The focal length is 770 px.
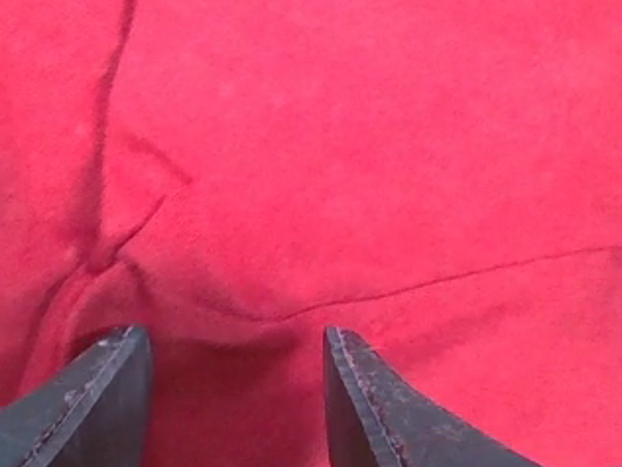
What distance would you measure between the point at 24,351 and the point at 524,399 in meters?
0.116

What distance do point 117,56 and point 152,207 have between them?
32 millimetres

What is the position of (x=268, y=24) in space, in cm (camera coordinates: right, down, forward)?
(-0.9, -4.5, 16.8)

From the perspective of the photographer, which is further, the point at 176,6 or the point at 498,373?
the point at 498,373

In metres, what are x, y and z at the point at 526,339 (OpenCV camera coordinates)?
(0.052, 0.026, 0.189)

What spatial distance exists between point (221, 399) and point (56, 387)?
0.189 ft

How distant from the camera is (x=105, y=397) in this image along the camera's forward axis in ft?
0.355

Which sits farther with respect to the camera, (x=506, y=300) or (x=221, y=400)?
(x=506, y=300)

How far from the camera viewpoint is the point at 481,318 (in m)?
0.184

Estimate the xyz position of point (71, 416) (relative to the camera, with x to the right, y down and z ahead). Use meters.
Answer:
(-0.030, 0.023, 0.096)

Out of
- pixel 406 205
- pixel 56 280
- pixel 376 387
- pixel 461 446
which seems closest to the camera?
pixel 461 446

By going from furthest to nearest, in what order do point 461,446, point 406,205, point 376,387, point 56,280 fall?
1. point 406,205
2. point 56,280
3. point 376,387
4. point 461,446

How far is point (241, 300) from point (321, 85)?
0.167 feet

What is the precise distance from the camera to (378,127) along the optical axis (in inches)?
6.94

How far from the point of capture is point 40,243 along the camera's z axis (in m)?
0.150

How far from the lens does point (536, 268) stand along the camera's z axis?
0.190 metres

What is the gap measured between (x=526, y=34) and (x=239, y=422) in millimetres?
114

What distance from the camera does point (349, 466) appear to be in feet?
0.356

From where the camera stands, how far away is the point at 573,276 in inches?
7.64

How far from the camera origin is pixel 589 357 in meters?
0.193

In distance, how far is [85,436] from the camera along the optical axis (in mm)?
96

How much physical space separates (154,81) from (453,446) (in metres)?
0.101

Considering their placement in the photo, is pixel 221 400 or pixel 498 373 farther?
pixel 498 373
